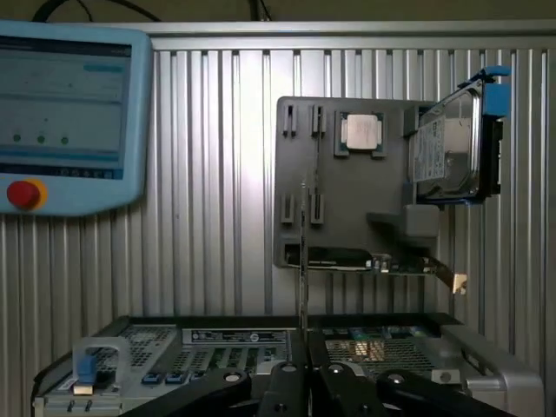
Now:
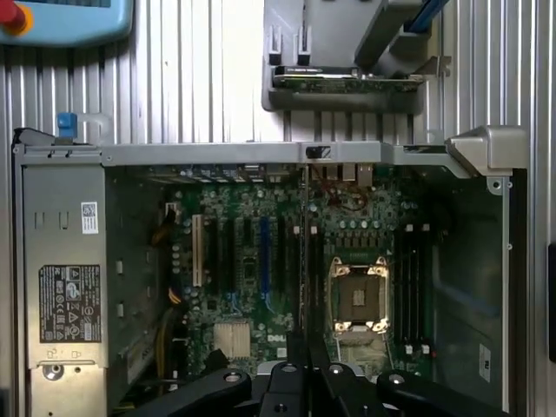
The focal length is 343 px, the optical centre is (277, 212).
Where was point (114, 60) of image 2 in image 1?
[125, 217]
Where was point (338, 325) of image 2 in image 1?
out of view
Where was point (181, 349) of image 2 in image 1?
out of view
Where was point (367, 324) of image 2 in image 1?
out of view
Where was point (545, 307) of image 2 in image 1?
out of view
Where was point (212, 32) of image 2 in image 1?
[223, 189]
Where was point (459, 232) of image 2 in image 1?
out of view
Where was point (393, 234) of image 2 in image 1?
hidden
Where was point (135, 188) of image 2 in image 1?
hidden
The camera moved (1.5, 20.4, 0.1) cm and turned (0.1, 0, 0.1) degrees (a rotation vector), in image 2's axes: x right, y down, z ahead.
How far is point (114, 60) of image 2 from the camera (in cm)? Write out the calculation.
Match in image 1: (125, 217)
Lens distortion: small
Without the rotation = (125, 217) rotated by (-0.1, 0, -0.1) degrees = (125, 218)
Shift in y = 218 - 60 = 158 px
Pixels from centre = 218 - 212 = 6 px
Depth = (focal length · move down - pixels from centre · move ahead) / shift = (343 · 20.4 - 6 · 0.1) / 158 = (6997.2 - 0.6) / 158 = 6996.6 / 158 = 44.3 cm
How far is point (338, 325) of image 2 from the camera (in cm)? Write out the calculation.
Match in image 1: out of view, so can't triangulate
Estimated depth ≈ 42.3 cm
